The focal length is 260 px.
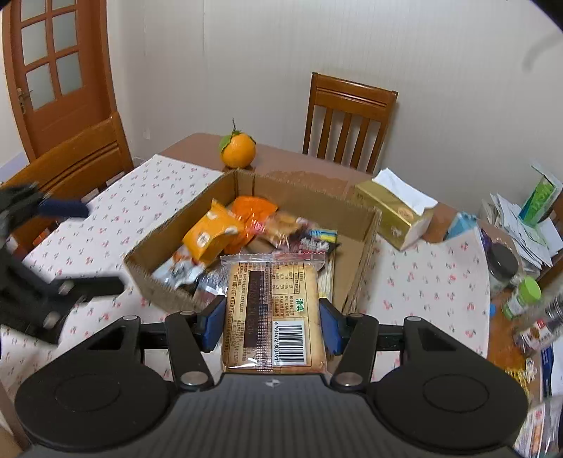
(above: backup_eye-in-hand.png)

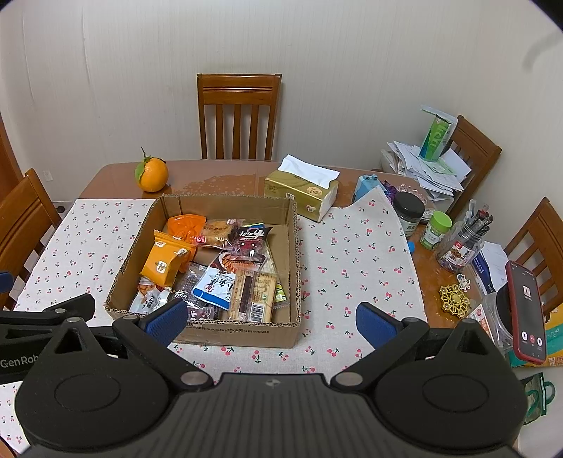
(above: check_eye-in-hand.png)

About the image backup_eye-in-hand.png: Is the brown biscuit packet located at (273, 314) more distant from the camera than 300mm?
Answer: No.
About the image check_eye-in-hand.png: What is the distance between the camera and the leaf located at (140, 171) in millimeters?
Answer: 529mm.
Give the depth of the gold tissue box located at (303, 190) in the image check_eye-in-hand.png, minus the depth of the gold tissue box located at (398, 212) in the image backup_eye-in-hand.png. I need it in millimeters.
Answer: 113mm.
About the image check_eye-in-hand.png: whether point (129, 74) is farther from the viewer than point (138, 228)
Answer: Yes.
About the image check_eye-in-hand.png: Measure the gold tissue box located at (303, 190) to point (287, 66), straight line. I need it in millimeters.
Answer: 874mm.
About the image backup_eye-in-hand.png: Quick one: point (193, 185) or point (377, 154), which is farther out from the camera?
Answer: Point (377, 154).
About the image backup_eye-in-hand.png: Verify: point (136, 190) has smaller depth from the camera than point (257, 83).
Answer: Yes.
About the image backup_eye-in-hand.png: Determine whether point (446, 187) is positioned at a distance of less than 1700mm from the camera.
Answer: Yes.
